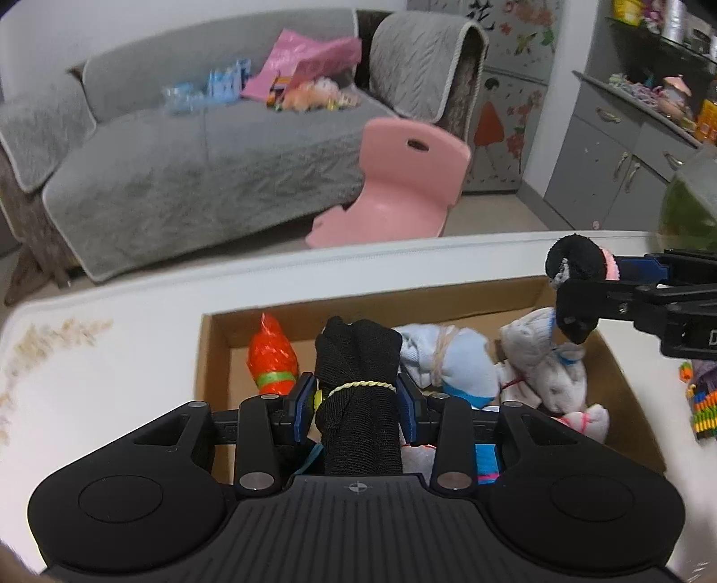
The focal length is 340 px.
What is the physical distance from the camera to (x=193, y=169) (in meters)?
0.78

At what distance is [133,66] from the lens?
0.84m

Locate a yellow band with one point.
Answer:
(362, 383)

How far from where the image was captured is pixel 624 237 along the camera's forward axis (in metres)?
0.45

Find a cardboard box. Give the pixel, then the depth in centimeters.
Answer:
[211, 359], 21.8 centimeters

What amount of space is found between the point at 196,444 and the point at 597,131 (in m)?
1.39

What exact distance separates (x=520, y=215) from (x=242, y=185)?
1133 millimetres

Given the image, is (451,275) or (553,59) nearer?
(451,275)

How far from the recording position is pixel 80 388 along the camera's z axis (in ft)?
0.77

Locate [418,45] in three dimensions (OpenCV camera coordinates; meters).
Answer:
(0.170, -0.737, 0.724)

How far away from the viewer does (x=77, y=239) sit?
2.558 feet

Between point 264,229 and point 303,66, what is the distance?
56.4 cm

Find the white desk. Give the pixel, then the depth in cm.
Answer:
(112, 359), 25.8 cm

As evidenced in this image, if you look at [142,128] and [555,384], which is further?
[142,128]

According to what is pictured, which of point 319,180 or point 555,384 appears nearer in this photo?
point 555,384

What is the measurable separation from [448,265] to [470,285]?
85 mm

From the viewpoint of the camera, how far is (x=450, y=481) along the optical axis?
61 millimetres

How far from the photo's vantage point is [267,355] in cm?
23.4

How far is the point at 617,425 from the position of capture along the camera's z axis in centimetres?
21.3

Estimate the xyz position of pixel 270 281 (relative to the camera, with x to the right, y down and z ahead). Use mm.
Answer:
(-88, -26, 332)
